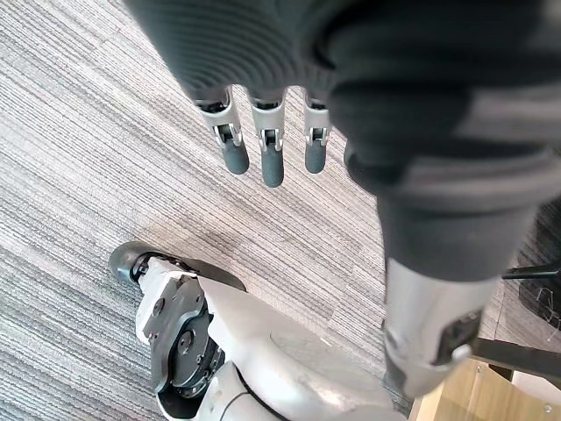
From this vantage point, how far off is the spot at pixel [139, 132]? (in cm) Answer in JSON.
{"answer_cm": 44.4}
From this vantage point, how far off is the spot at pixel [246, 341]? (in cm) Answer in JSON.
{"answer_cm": 10.0}
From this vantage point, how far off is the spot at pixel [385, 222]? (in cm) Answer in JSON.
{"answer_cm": 6.3}
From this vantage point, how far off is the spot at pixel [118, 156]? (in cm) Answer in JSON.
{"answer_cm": 43.0}
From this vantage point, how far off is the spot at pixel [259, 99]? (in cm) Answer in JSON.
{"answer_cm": 9.9}
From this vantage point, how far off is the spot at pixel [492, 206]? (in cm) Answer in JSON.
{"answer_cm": 4.9}
